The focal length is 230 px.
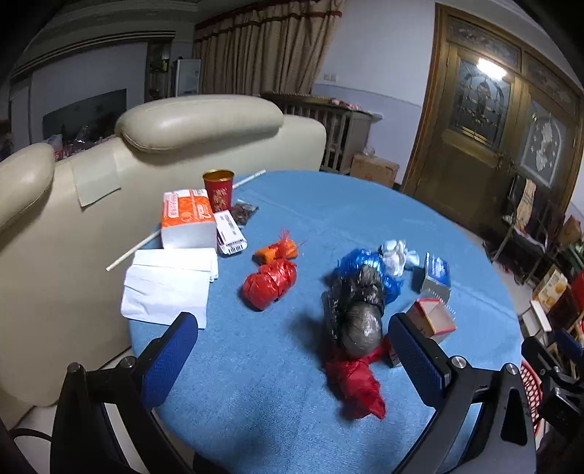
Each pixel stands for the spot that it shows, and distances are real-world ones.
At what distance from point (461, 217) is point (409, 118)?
1314mm

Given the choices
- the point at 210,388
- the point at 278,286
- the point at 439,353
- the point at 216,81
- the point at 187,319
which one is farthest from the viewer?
the point at 216,81

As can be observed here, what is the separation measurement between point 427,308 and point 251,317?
0.218 metres

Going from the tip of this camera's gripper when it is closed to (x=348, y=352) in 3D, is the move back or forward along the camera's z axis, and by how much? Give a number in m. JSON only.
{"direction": "forward", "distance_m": 0.075}

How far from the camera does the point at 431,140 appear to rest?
1937 millimetres

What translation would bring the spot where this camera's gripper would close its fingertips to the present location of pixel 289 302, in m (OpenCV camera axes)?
(-0.001, 0.039, 0.178)

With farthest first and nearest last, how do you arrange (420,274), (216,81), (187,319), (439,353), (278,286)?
(216,81) → (420,274) → (278,286) → (187,319) → (439,353)

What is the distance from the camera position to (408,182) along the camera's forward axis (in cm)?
231.7

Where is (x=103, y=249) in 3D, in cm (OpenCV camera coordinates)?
(-43.1, -0.2, 38.5)

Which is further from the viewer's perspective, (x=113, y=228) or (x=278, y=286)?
(x=113, y=228)

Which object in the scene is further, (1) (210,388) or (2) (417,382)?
(1) (210,388)

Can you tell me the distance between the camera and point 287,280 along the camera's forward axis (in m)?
0.293

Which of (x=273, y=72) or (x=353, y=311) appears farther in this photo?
(x=273, y=72)

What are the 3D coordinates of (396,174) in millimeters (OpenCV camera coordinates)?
(1253, -898, 2352)

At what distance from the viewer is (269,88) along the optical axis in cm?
260.0

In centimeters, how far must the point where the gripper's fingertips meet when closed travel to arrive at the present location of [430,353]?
8.3

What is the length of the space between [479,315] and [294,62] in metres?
3.241

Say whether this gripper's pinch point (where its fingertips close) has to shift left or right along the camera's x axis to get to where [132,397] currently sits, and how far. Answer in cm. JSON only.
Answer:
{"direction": "left", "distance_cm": 4.8}

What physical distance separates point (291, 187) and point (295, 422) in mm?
574

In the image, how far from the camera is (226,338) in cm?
25.1

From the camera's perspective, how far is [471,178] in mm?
1832

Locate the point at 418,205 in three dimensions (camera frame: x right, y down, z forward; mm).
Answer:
(445, -155, 678)

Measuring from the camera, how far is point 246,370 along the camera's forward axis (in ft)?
0.730

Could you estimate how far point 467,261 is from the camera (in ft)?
1.462

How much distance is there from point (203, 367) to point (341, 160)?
2.167m

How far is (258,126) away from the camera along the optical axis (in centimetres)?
59.8

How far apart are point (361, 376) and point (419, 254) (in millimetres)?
351
